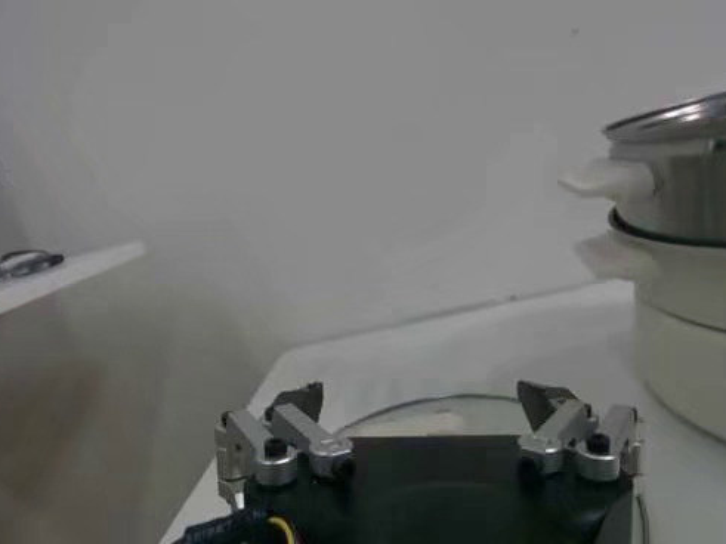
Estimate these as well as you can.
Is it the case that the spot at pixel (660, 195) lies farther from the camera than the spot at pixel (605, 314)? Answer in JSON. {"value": false}
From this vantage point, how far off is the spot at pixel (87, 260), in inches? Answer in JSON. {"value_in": 23}
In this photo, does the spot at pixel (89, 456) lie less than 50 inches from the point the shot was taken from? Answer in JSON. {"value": true}
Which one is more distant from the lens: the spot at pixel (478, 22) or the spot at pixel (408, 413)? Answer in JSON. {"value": "spot at pixel (478, 22)"}
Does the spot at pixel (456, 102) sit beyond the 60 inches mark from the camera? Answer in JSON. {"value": false}
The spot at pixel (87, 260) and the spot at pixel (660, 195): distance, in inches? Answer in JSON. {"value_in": 23}
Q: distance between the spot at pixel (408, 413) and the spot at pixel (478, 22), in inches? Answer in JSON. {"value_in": 18}
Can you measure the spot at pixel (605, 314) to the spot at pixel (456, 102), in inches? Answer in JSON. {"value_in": 13}
